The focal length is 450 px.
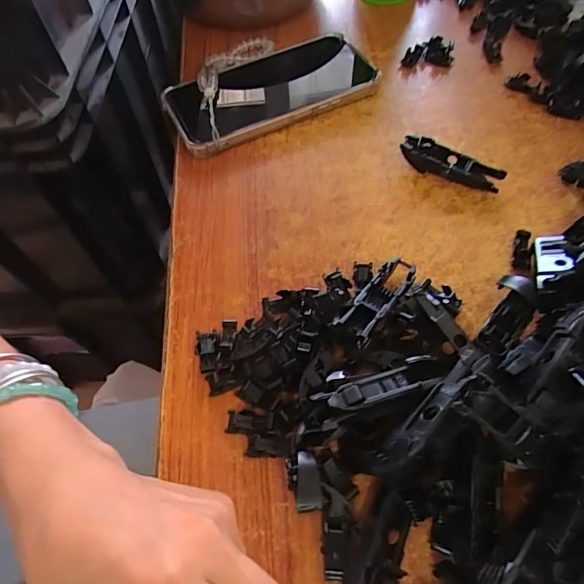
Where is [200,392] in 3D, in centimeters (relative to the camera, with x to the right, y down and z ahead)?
(-5.0, 5.5, 25.1)

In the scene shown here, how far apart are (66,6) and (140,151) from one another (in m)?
0.187

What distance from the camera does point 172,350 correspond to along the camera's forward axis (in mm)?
265

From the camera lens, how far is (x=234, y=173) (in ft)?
1.114

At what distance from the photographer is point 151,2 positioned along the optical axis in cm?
53.6

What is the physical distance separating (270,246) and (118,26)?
0.370m

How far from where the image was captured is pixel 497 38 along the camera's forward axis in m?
0.398

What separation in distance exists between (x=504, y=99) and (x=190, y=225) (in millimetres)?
267

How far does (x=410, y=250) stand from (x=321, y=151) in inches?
4.39

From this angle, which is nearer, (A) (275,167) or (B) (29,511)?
(B) (29,511)

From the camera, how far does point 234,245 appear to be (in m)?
0.304

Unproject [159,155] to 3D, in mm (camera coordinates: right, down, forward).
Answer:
(-198, -204, 678)

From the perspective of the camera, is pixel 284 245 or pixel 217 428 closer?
pixel 217 428

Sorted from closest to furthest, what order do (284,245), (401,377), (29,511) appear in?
(29,511) < (401,377) < (284,245)

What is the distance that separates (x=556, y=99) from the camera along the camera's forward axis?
0.352 metres

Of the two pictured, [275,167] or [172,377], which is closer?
[172,377]

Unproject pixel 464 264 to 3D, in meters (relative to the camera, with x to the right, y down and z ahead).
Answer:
(0.109, -0.017, 0.288)

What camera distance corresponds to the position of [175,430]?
24.0 cm

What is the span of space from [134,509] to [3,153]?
13.36 inches

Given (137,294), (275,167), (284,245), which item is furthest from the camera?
(137,294)

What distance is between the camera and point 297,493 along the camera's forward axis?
0.218m

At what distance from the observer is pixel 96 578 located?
15.7 centimetres

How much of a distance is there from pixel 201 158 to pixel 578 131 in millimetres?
284
